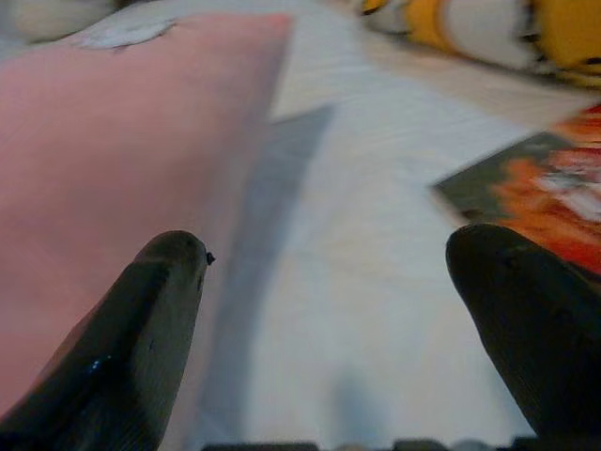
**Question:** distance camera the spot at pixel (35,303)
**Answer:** 12.8 centimetres

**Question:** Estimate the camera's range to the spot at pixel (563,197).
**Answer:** 20.5 centimetres

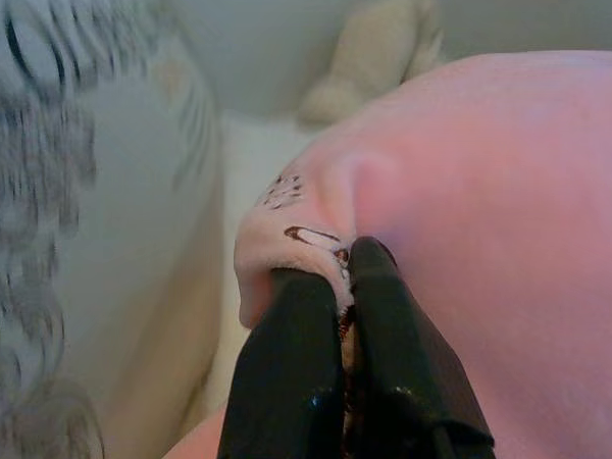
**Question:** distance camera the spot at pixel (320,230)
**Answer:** 9.1 centimetres

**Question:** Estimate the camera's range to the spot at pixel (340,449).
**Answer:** 6.5 centimetres

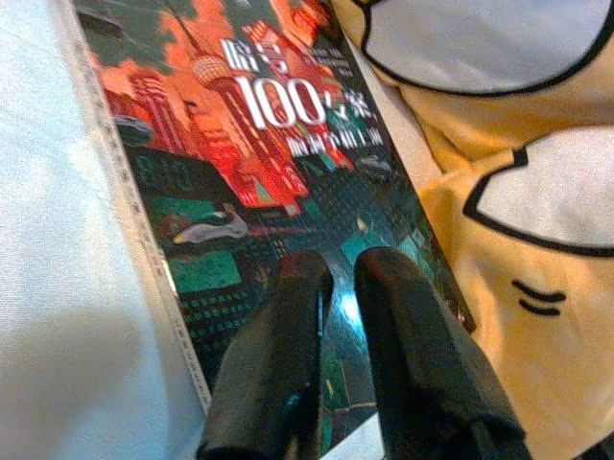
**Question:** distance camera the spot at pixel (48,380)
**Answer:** 10.2 centimetres

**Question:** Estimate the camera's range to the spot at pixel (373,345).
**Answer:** 8.2 centimetres

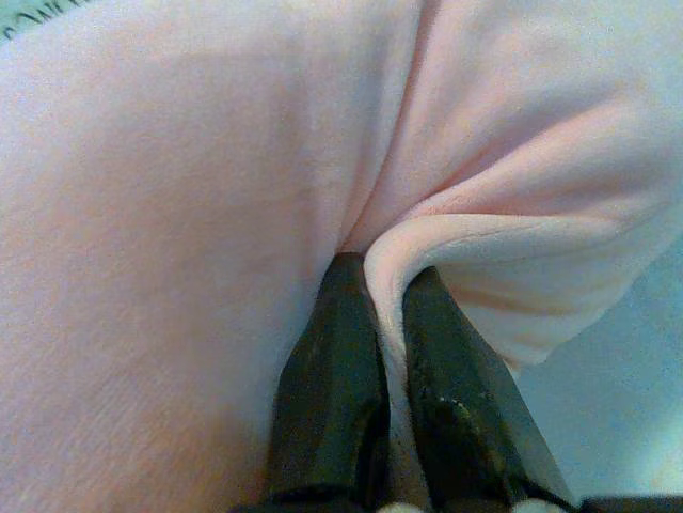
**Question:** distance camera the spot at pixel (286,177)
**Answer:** 7.5 centimetres

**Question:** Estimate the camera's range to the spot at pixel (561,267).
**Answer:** 9.6 centimetres

